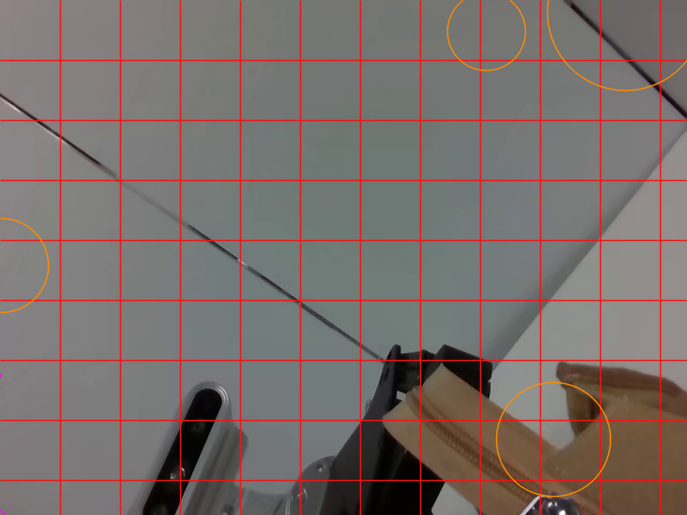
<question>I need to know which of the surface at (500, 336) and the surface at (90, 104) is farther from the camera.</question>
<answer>The surface at (500, 336)</answer>
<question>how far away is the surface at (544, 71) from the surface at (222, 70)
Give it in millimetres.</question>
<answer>Around 319 millimetres</answer>
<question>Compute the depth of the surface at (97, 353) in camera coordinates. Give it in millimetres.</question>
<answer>Around 651 millimetres</answer>
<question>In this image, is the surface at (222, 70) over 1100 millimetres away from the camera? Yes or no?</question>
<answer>No</answer>
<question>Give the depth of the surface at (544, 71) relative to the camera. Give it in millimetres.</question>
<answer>Around 659 millimetres</answer>
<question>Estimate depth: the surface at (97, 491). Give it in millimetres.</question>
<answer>Around 676 millimetres</answer>
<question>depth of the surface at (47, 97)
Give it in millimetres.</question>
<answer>Around 597 millimetres</answer>
